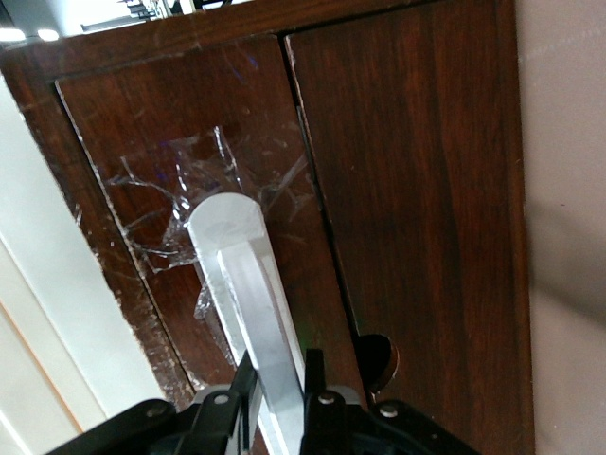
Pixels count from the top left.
Comparing how far pixel [397, 240] and pixel [42, 154] are from the camera, the nearer is pixel [42, 154].
The z-distance from the camera to pixel [29, 191] is five inches.
distance from pixel [565, 305] to pixel [169, 176] is roughly nine inches
Measured from the camera, pixel [169, 176] is six inches away.
The depth at pixel [565, 305] is eight inches.
